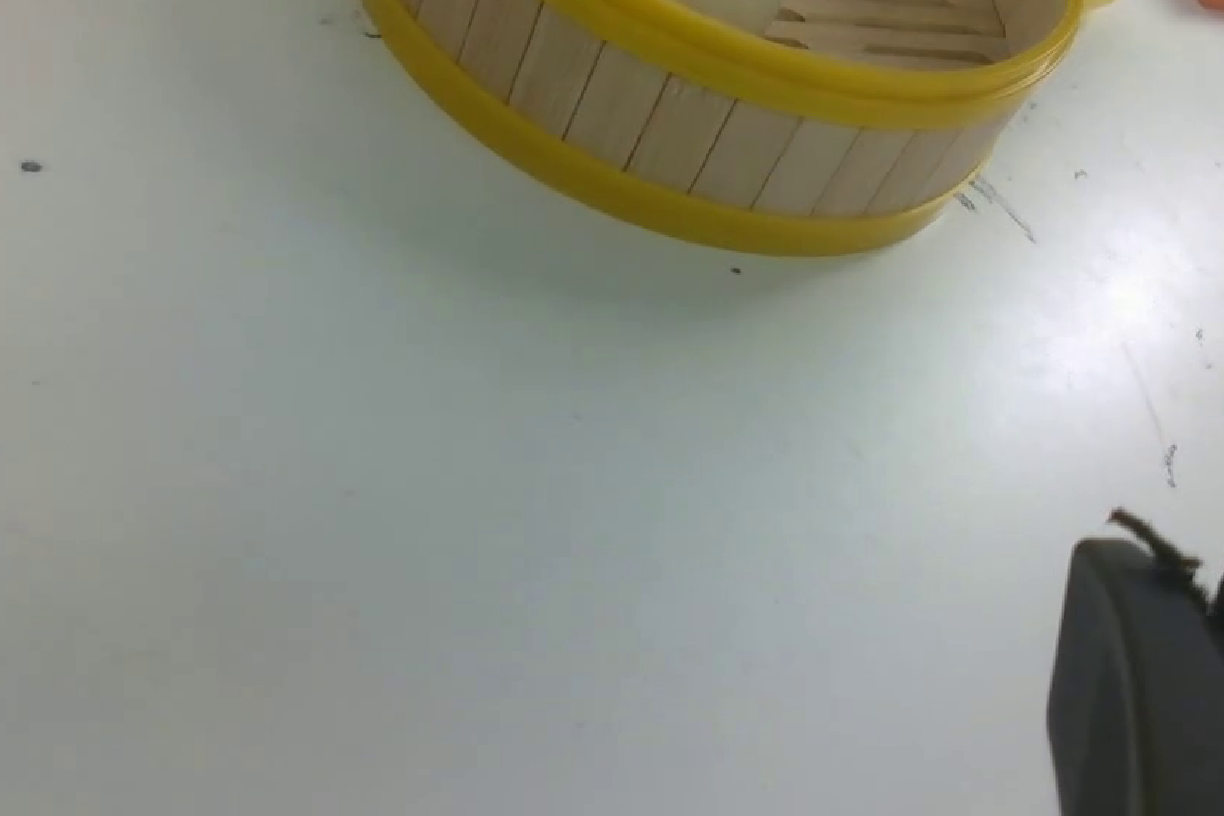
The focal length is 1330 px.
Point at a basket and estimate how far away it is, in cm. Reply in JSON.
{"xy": [792, 141], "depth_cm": 35.0}
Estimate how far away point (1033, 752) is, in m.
0.31
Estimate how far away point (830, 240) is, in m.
0.39
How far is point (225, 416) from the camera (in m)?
0.29
